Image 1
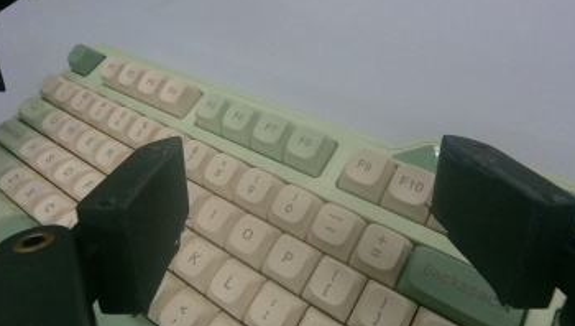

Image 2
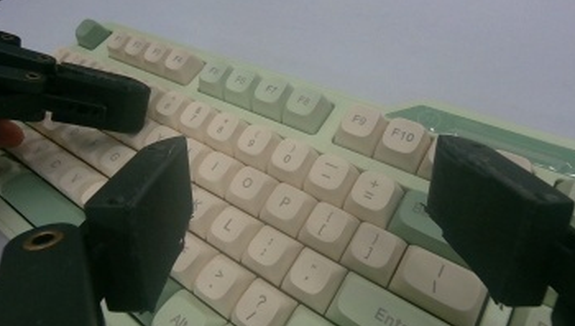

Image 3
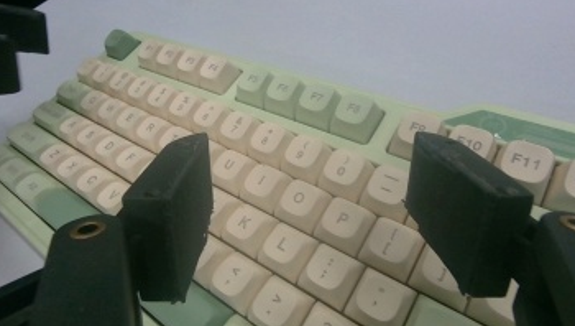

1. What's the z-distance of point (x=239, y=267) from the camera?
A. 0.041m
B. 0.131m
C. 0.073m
B
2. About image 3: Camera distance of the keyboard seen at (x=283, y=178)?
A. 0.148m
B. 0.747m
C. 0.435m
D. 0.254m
A
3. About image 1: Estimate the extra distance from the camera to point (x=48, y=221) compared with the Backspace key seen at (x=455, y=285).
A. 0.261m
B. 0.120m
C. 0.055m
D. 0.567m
C
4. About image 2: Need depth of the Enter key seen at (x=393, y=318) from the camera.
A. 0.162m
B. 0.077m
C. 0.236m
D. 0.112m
D
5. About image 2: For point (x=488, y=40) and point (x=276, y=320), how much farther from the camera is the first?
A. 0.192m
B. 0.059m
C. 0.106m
C
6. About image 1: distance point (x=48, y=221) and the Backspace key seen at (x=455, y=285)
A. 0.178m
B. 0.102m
A
